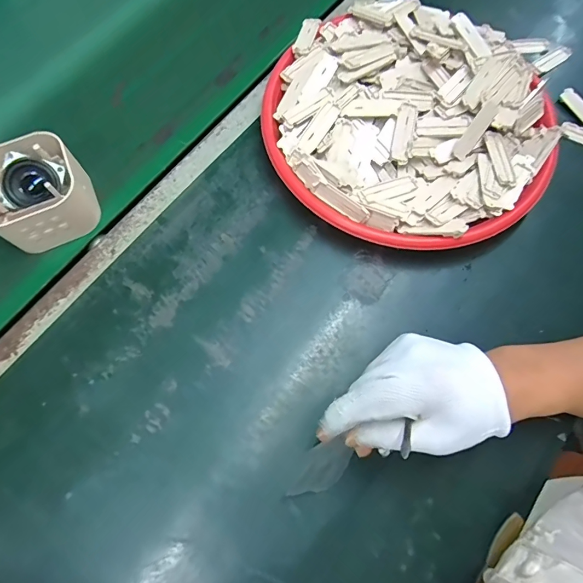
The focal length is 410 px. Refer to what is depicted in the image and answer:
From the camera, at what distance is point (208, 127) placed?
0.457 meters

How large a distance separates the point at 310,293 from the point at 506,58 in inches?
12.35

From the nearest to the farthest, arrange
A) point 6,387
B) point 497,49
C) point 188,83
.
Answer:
1. point 6,387
2. point 497,49
3. point 188,83

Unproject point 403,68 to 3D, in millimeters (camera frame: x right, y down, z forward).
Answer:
(113, -224, 407)

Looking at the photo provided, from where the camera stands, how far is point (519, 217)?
385 mm

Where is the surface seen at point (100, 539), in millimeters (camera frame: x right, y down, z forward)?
(-147, 190, 328)

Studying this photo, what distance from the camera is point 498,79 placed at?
0.402 meters

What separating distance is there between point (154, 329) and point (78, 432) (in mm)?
101

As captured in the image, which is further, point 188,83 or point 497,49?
point 188,83

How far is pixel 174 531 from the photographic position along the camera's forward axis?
1.086 ft

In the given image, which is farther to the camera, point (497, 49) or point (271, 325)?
point (497, 49)

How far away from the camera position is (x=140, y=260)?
0.396 m

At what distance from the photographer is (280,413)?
1.176ft

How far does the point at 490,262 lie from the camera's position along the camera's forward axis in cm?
39.7

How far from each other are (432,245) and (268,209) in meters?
0.162

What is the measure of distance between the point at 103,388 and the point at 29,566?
0.134 meters

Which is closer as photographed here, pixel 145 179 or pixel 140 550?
pixel 140 550

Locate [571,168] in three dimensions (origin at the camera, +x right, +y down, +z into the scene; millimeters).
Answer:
(293, -129, 427)

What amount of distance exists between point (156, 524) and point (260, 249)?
0.246m

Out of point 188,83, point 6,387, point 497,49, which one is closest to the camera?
point 6,387

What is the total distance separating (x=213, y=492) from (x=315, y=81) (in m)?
0.387

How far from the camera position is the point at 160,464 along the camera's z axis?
34.4cm

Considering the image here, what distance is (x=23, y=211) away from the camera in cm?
37.7
